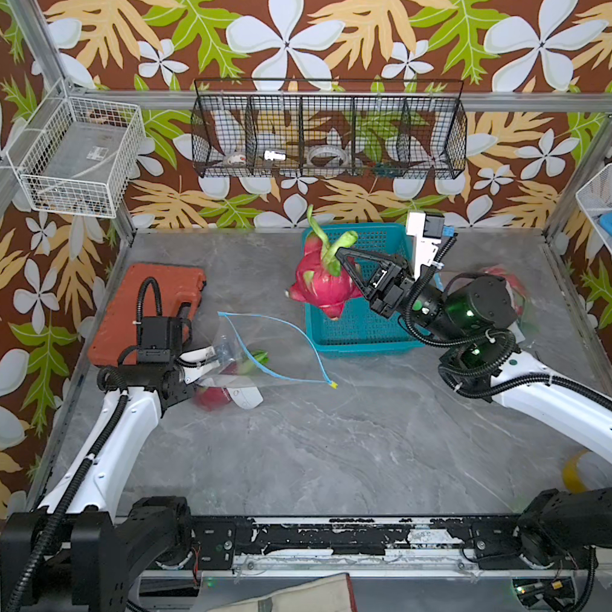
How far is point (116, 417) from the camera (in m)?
0.53
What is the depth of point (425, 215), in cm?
56.7
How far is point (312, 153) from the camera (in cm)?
98.9
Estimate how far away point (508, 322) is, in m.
0.53
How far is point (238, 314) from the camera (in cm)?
105.8
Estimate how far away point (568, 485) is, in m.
0.81
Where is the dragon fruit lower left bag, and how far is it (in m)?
(214, 397), 0.825 m
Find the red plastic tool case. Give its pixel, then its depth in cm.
(177, 287), 103.5 cm
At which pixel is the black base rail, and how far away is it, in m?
(225, 541), 0.756 m
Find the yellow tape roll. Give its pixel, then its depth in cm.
(574, 480), 78.5 cm
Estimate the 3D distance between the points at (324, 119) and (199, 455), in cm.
73.7
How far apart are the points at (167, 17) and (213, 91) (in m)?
0.15
